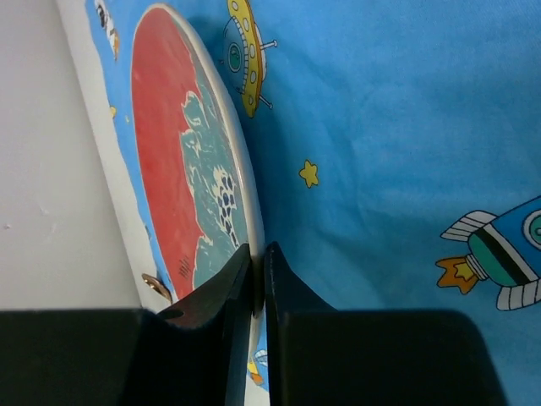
Query: the point at (144, 199) or the point at (52, 162) nearer to camera
A: the point at (52, 162)
B: the point at (144, 199)
Result: B
Query: Looking at this photo, is the point at (352, 320) farther from the camera than the point at (237, 295)?
A: Yes
B: No
Result: B
Query: Give the depth of the point at (395, 254) relative to the camera.
A: 0.120 m
B: 0.218 m
Result: A
Query: How far does the camera sit from the point at (43, 76)?
A: 0.574 m
B: 0.969 m
Result: A
Query: Is the camera more than 0.1 m away from the point at (245, 130)?
A: Yes
B: No
Result: A
Query: Can you measure the point at (43, 76) to the point at (237, 295)?
A: 1.445 m
B: 0.670 m
Result: B
Query: I'd like to know the distance between the point at (144, 199) and the point at (395, 254).
A: 0.166 m
B: 0.076 m
C: 0.803 m
D: 0.366 m
Result: D
Query: Straight-line distance, the point at (52, 162) to the point at (245, 130)?
A: 1.286 m
B: 0.586 m
C: 2.820 m
D: 0.267 m
Result: B
